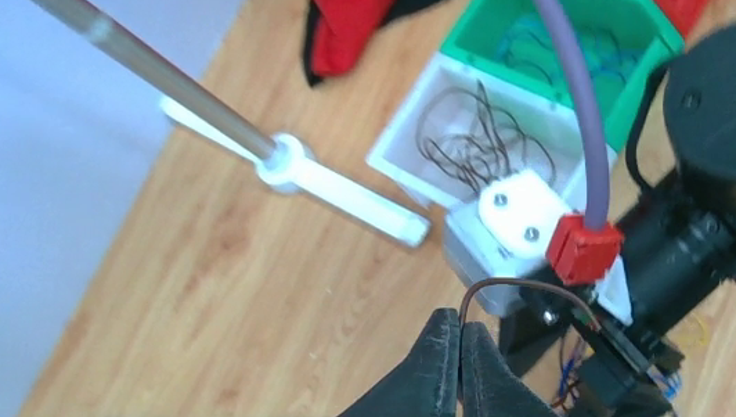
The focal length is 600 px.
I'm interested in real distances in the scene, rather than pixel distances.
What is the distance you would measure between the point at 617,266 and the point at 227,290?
0.48 m

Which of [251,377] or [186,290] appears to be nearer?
[251,377]

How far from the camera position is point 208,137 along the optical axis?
725 mm

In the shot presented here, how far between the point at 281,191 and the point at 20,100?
0.25 meters

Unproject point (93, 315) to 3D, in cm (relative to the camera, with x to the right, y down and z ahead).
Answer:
(-30.4, 12.1, 71.6)

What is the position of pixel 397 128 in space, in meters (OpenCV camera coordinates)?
(0.028, -0.070, 0.536)

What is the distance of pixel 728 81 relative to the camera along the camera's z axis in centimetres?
18.8

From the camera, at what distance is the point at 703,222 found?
9.47 inches

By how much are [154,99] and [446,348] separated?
689mm

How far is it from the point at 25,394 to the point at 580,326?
2.245 ft

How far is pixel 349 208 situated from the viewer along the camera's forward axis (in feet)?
1.97

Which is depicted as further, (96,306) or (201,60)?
(201,60)

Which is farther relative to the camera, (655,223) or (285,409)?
(285,409)

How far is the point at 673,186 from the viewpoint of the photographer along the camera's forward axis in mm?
255

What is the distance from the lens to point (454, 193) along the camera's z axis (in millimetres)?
575

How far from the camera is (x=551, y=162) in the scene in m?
0.54

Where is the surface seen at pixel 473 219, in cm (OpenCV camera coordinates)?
(3.9, 0.4, 21.8)

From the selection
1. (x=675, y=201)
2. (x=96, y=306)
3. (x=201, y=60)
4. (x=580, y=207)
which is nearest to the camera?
(x=675, y=201)

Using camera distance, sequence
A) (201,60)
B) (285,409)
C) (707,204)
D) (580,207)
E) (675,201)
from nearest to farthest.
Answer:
(707,204), (675,201), (580,207), (285,409), (201,60)

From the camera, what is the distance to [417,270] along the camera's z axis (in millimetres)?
569

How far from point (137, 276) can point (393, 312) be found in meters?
0.31

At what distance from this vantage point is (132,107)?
71.9 cm

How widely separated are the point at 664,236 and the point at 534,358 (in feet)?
0.40
